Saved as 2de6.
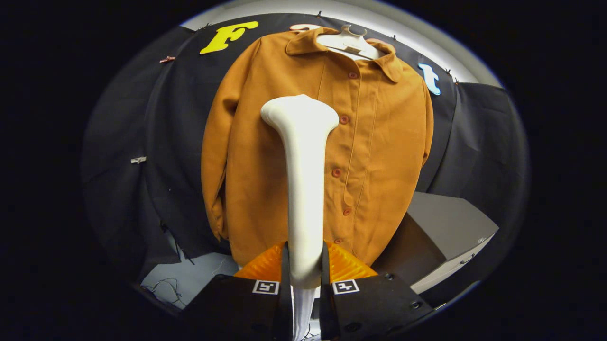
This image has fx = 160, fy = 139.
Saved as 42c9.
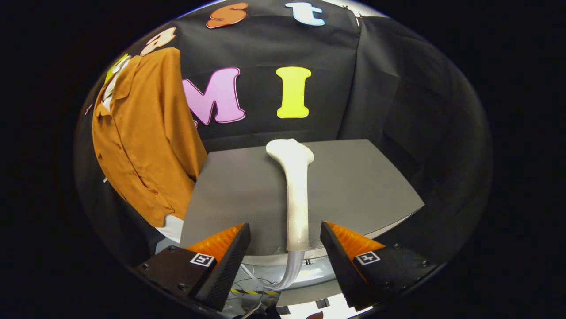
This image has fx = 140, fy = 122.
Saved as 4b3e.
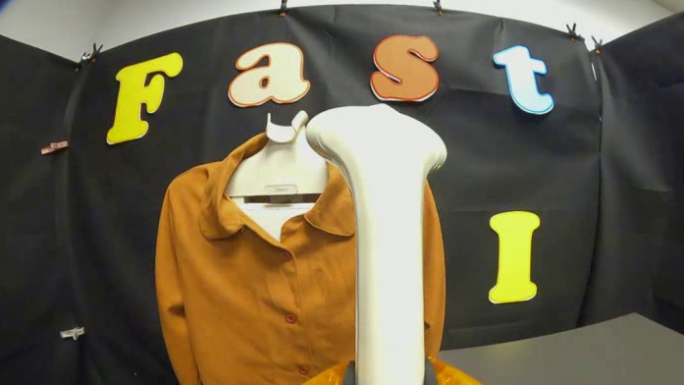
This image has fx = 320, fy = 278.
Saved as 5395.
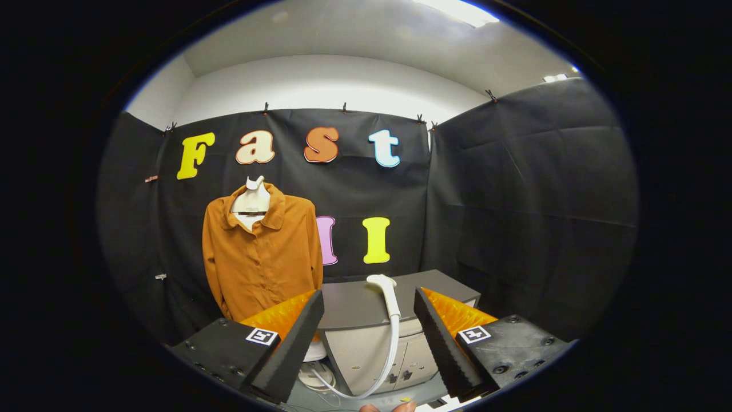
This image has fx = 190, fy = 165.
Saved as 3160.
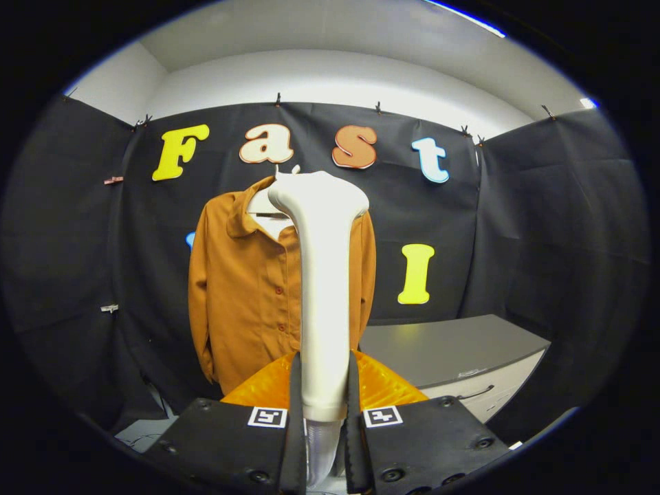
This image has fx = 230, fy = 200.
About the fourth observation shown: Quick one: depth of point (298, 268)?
55.0 cm or so.

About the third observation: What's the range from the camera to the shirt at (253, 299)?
Its depth is about 41.9 cm.

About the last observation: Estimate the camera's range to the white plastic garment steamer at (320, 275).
12.7 cm, roughly.

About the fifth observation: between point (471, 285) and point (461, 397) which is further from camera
Point (471, 285) is further away.

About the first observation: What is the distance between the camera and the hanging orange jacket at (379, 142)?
The camera is 24.1 cm from the hanging orange jacket at (379, 142).

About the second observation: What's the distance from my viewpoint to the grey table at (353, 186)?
Depth: 28.2 cm.

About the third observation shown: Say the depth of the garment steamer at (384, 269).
The camera is 12.2 cm from the garment steamer at (384, 269).

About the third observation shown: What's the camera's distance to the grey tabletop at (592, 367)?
It's roughly 33.2 cm from the lens.

